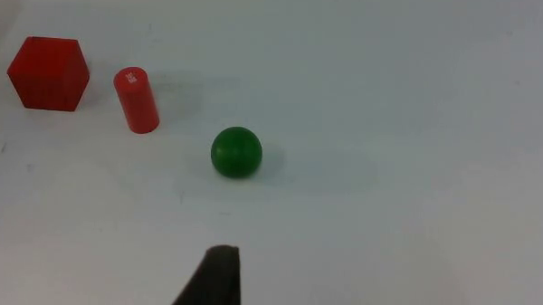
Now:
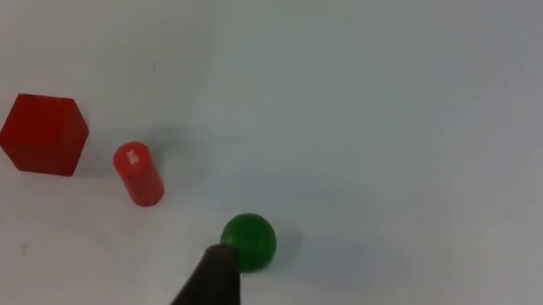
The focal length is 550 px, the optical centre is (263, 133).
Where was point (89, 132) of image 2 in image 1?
[90, 77]
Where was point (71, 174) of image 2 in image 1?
[73, 110]
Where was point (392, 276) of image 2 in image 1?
[367, 184]
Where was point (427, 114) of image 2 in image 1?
[398, 60]
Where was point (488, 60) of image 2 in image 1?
[452, 18]
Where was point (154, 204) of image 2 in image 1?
[150, 131]
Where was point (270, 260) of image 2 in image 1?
[256, 169]
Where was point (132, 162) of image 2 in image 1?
[131, 81]
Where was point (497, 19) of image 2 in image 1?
out of view
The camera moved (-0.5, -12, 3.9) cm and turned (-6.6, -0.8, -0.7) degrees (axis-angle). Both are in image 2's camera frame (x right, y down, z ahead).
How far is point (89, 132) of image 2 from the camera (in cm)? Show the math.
Same point in image 1: (90, 77)
Lens distortion: small
Corrected for the turn = (90, 77) rotated by (6.6, 0.8, 0.7) degrees = (96, 10)
Parallax in y = 10 − 132 = -122 px
Pixels from centre = 10 − 133 = -123 px
Depth = (focal length × move down − pixels from centre × move ahead) / parallax = (550 × (-12) − (-123) × 3.9) / (-122) = (-6600 − (-479.7)) / (-122) = -6120.3 / (-122) = 50.2 cm
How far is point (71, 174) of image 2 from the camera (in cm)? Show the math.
Same point in image 1: (73, 110)
Lens distortion: small
Corrected for the turn = (73, 110) rotated by (6.6, 0.8, 0.7) degrees = (80, 44)
Parallax in y = 44 − 174 = -130 px
Pixels from centre = 44 − 133 = -89 px
Depth = (focal length × move down − pixels from centre × move ahead) / parallax = (550 × (-12) − (-89) × 3.9) / (-130) = (-6600 − (-347.1)) / (-130) = -6252.9 / (-130) = 48.1 cm
